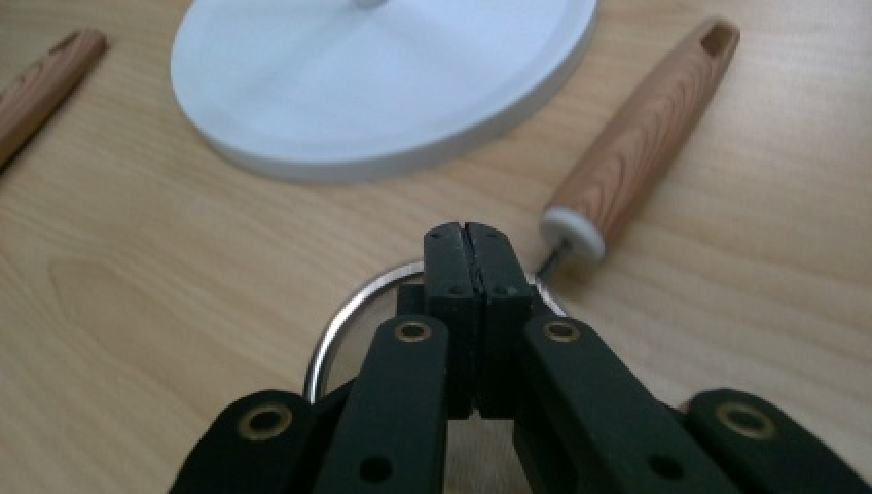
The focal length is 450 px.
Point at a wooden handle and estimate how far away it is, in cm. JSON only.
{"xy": [644, 132], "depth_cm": 13.9}
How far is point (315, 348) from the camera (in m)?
0.144
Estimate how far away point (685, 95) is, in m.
0.147
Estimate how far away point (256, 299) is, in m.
0.157
